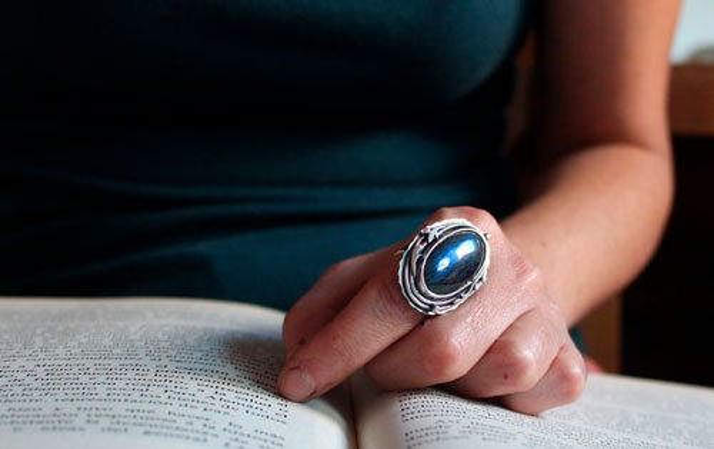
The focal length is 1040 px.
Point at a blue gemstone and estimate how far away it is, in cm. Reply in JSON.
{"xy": [453, 263], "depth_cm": 30.9}
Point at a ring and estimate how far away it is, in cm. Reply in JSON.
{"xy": [443, 266], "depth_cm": 30.8}
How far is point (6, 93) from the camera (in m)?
0.42
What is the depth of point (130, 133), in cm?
43.1
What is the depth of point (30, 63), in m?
0.41
